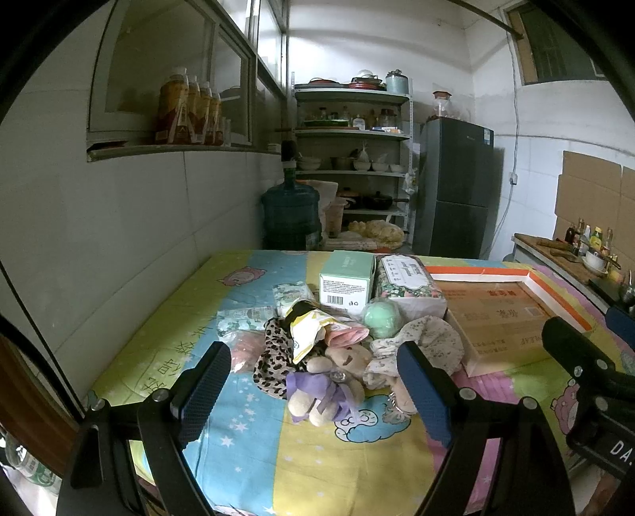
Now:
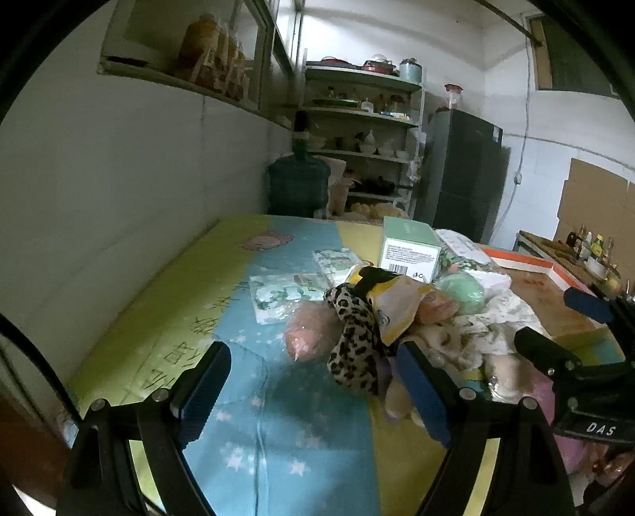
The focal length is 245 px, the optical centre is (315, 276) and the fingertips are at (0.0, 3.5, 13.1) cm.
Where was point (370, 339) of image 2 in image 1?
[285, 358]
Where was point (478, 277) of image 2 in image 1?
[404, 302]
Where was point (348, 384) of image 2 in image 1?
[266, 390]
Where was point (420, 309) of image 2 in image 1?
[326, 336]
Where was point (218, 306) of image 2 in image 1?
[197, 333]
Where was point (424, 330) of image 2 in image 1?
[331, 353]
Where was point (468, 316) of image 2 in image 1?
[380, 340]
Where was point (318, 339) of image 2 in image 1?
[249, 358]
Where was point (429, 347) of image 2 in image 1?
[335, 366]
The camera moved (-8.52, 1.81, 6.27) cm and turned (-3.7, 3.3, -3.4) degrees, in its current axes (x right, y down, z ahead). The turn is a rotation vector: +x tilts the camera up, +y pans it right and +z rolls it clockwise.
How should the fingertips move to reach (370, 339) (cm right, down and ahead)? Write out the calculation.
In image 1: (285, 358)
Lens distortion: small
Corrected for the turn = (285, 358) rotated by (3.7, -3.3, 3.4) degrees = (267, 339)
Shift in x = 267 − 370 = -103 px
Pixels from centre = 267 − 315 = -48 px
Depth = (focal length × move right − pixels from centre × move ahead) ÷ shift = (245 × (-8.52) − (-48) × 6.27) ÷ (-103) = (-2087.4 − (-300.96)) ÷ (-103) = -1786.44 ÷ (-103) = 17.3 cm
Right of the camera ≈ 4.1 cm
Down from the camera ≈ 4.6 cm
From the fingertips = (right, down, depth) − fingertips = (4.1, 4.6, 17.3) − (0.0, 3.5, 13.1) = (4.1, 1.1, 4.2) cm
Between the fingers? no
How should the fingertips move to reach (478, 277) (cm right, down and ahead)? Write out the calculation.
In image 1: (404, 302)
Lens distortion: too large to triangulate
Depth by eye ≈ 22.0 cm
Right of the camera ≈ 17.5 cm
Down from the camera ≈ 0.0 cm
From the fingertips = (right, down, depth) − fingertips = (17.5, 0.0, 22.0) − (0.0, 3.5, 13.1) = (17.5, -3.5, 8.9) cm
Between the fingers? no
